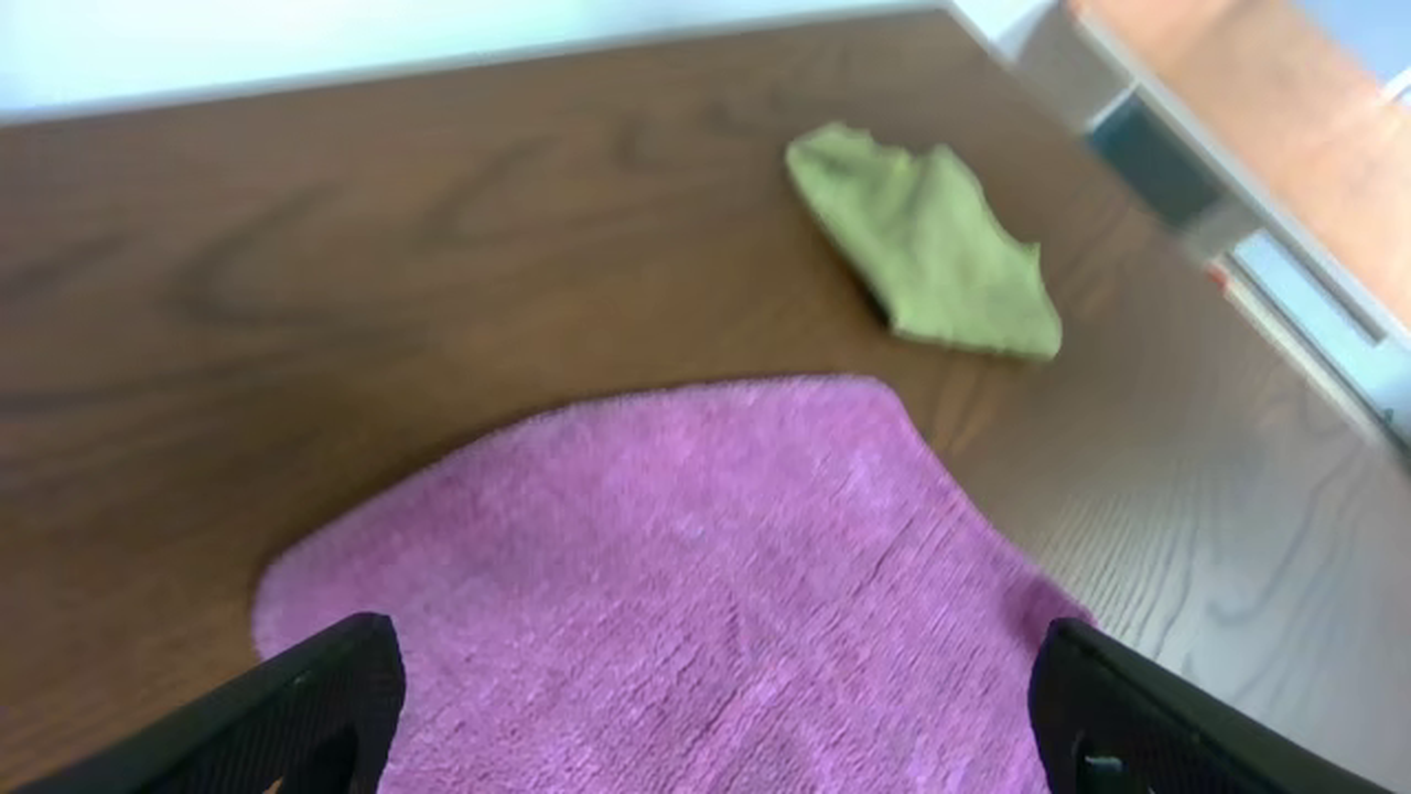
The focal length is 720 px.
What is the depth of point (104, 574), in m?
0.226
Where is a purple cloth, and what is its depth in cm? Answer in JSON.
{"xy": [713, 603], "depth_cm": 31.0}
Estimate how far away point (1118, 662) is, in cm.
7.8
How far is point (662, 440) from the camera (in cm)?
33.8
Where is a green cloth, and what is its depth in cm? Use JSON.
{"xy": [898, 208], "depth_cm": 48.4}
